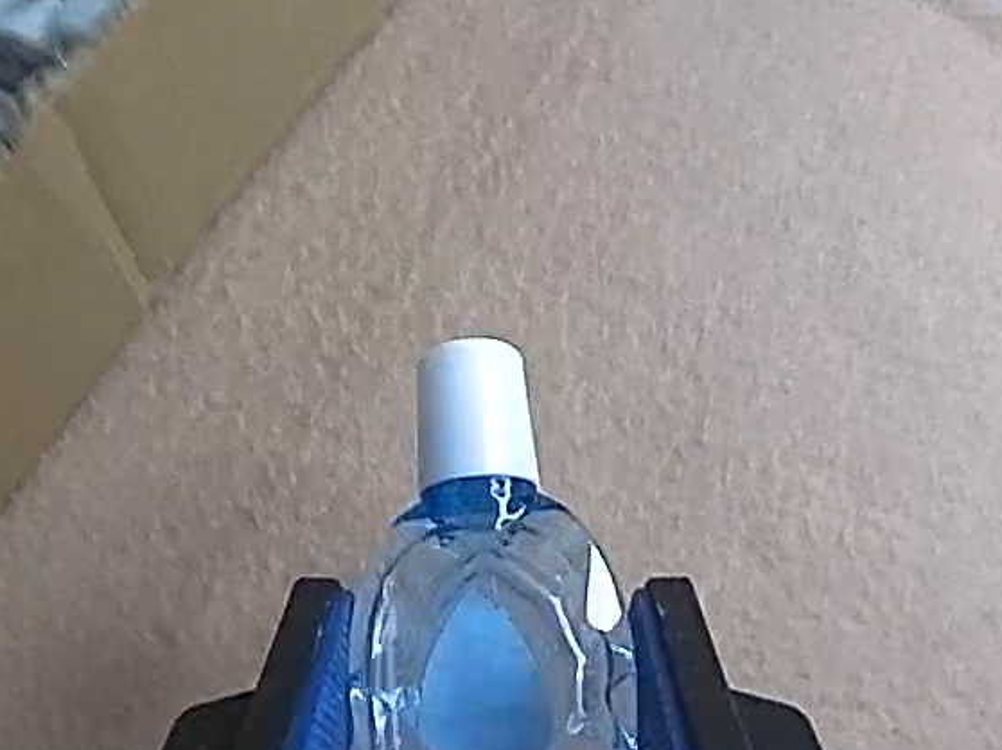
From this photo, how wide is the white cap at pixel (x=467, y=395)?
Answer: 1.3 cm
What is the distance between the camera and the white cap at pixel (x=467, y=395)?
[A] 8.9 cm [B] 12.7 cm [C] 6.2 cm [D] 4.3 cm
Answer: B
